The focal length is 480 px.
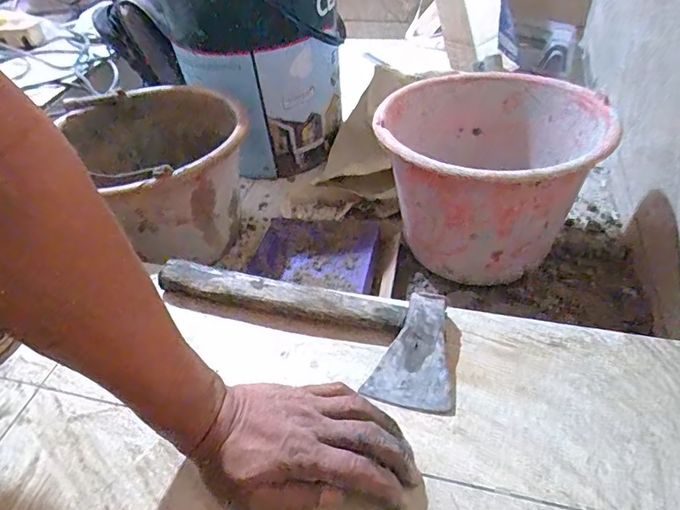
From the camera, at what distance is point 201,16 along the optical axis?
2.236ft

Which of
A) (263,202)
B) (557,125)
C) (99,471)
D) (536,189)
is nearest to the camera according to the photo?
(99,471)

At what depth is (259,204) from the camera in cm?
81.9

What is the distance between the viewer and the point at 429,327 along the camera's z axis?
44.6 cm

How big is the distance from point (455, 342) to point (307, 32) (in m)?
0.52

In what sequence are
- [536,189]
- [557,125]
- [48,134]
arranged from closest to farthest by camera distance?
1. [48,134]
2. [536,189]
3. [557,125]

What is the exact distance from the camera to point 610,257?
0.64 m

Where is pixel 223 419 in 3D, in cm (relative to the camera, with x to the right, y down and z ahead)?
(-9.1, 12.8, 37.6)

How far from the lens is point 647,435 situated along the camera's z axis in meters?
0.38

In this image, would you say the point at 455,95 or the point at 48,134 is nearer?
the point at 48,134

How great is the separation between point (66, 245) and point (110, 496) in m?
0.23

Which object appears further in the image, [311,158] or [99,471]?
[311,158]

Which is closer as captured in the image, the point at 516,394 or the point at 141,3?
the point at 516,394

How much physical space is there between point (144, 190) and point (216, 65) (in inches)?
10.40

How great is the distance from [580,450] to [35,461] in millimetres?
451

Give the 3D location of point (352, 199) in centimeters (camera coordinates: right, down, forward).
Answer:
(2.2, -9.2, 80.7)

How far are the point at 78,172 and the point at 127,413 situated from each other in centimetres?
25.7

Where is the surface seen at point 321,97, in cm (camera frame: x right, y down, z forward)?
(-3.3, -27.3, 83.9)

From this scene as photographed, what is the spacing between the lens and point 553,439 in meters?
0.39

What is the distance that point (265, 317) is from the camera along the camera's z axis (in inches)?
19.44

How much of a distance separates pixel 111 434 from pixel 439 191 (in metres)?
0.40

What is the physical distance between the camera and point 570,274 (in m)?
0.65

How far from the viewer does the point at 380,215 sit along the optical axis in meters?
0.76
